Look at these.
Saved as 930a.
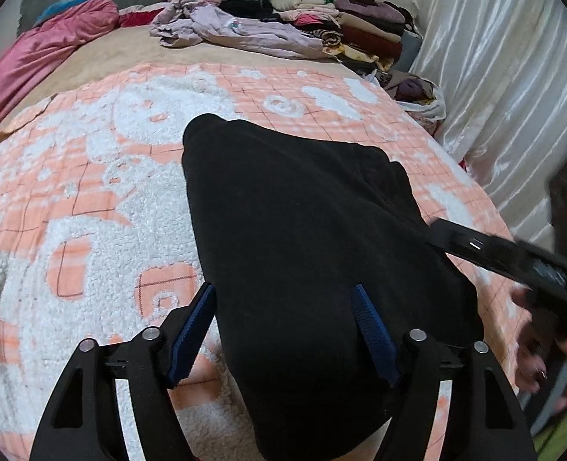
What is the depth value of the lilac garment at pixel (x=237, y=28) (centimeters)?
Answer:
58.7
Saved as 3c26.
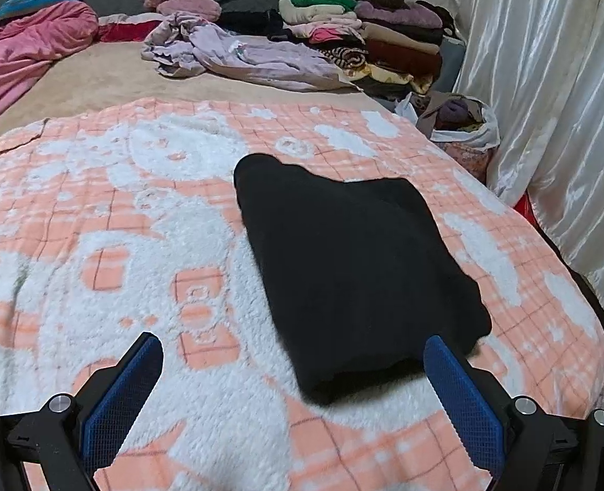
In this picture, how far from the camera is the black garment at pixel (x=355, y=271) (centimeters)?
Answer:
24.6
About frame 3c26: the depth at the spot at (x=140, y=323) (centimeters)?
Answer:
23.5
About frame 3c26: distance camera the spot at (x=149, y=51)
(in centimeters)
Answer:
86.1
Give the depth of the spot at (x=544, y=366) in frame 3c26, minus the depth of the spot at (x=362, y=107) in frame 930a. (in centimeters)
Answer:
-15.5
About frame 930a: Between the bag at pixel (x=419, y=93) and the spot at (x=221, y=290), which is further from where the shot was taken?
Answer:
bag at pixel (x=419, y=93)
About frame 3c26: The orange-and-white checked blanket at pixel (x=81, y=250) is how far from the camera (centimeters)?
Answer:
26.9
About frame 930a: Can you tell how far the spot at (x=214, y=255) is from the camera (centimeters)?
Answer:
14.2
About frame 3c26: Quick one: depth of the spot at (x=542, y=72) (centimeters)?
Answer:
108.0
